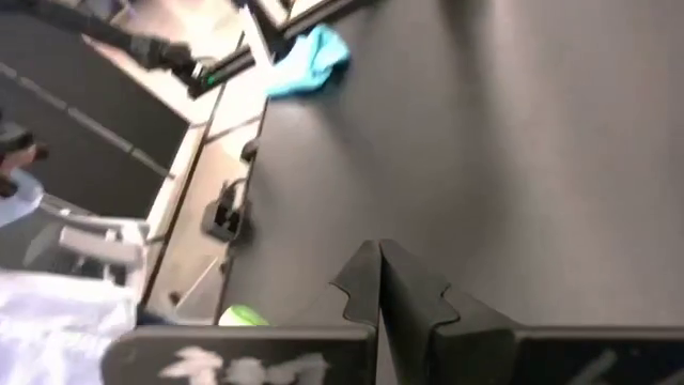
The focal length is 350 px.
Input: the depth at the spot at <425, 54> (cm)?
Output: 47.0 centimeters
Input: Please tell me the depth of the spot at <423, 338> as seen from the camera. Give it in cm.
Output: 6.3 centimeters
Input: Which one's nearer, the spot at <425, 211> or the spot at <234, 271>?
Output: the spot at <425, 211>
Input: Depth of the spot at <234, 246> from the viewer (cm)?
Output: 47.9 centimeters
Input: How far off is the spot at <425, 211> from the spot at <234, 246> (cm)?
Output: 27.3 centimeters
